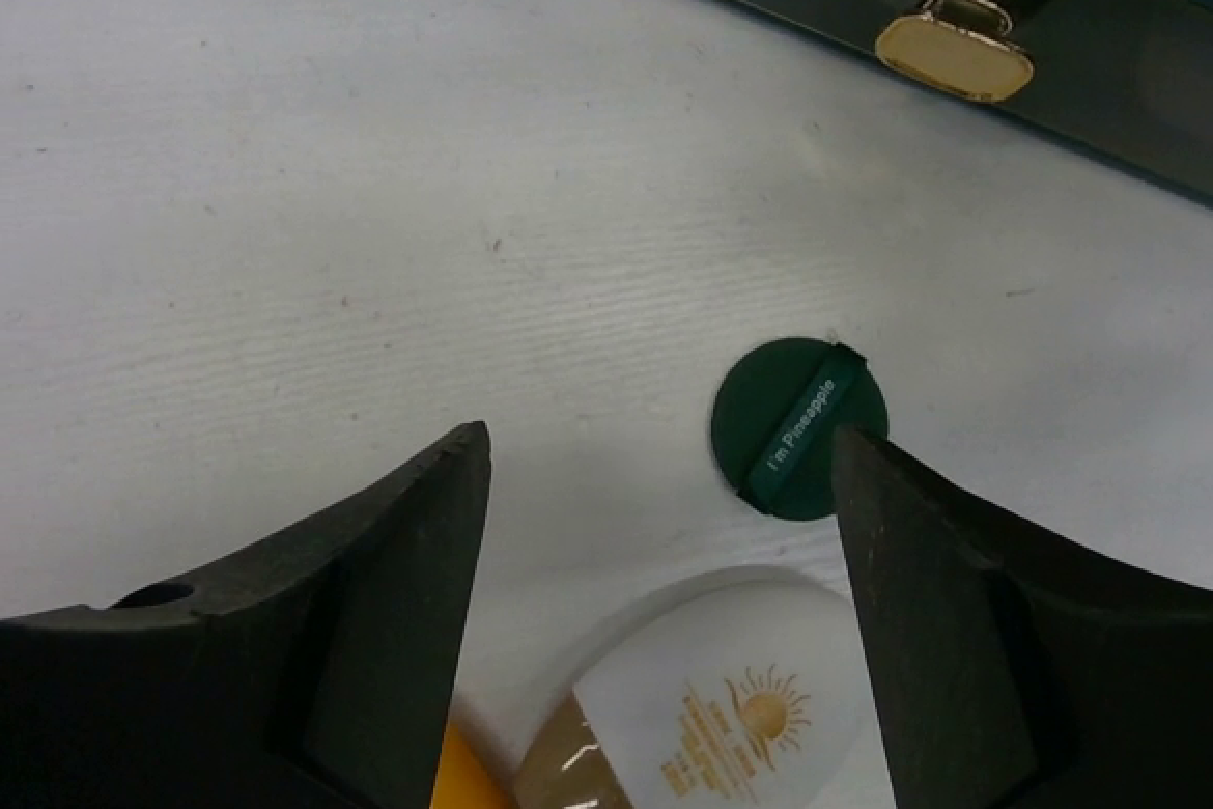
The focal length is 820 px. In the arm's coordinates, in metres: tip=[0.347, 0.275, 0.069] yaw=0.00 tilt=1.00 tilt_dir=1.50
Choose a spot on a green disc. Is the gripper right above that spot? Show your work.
Green disc: at (793, 391)
Spot straight below the gripper: (625, 449)
Gap right in the picture ≈ 0.048 m
Gap up in the picture ≈ 0.016 m
Picture right, in the arm's axes = (cos(yaw), sin(yaw)) = (cos(0.00), sin(0.00)) = (1.000, 0.000)
Picture up, in the arm's axes = (-sin(yaw), cos(yaw)) = (0.000, 1.000)
Move = gap right × picture right + gap up × picture up = 0.048 × (1.000, 0.000) + 0.016 × (0.000, 1.000) = (0.048, 0.016) m
New position = tip + move = (0.347, 0.275) + (0.048, 0.016) = (0.395, 0.291) m
Length of the move = √(0.048² + 0.016²) = 0.051 m
Lined up (within 0.02 m)? 0.051 ≥ 0.02, so no
